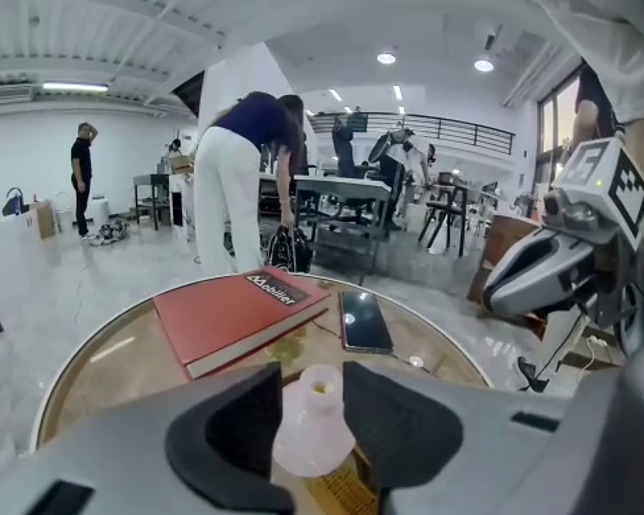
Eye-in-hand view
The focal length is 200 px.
Check the photo: how much farther is point (x=342, y=157) than point (x=446, y=353), in feet? Say it as you would aloud. Answer: five feet
Check the photo: how much farther is point (x=471, y=291) than point (x=434, y=317), in feet? Say it as you would aloud. Answer: one foot
Check the photo: how much farther is point (x=491, y=250) than point (x=416, y=343), in feet? Say it as you would aloud. Answer: three feet
Now find how far point (x=416, y=343) is from point (x=342, y=157). (Unit: feet) Say it as you would aloud. Answer: seven feet
Where along the depth axis is point (x=186, y=156), counting from the camera, in feet? Say it as you would aloud. Answer: nine feet
What distance is there between point (x=471, y=291) and point (x=434, y=317), in feet? Say it as you would aloud. Answer: two feet
